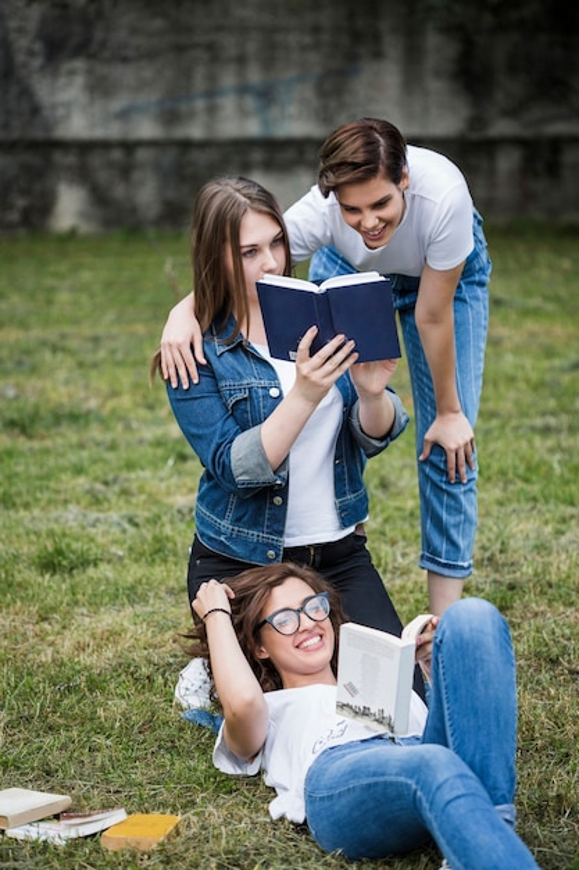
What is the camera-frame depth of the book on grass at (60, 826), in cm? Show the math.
Opposite edges: (15, 839), (124, 809)
Actual span across the view: about 25.6 cm
Span in pixels = sqrt((124 - 15)^2 + (839 - 809)^2) = 113 px
Focal length: about 2420 px
Depth = focal length * actual span / span in pixels = 2420 * 25.6 / 113 = 548.2 cm
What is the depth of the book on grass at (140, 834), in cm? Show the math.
Opposite edges: (103, 832), (172, 832)
Actual span across the view: about 15.2 cm
Span in pixels = 172 - 103 = 69 px
Depth = focal length * actual span / span in pixels = 2420 * 15.2 / 69 = 533.1 cm
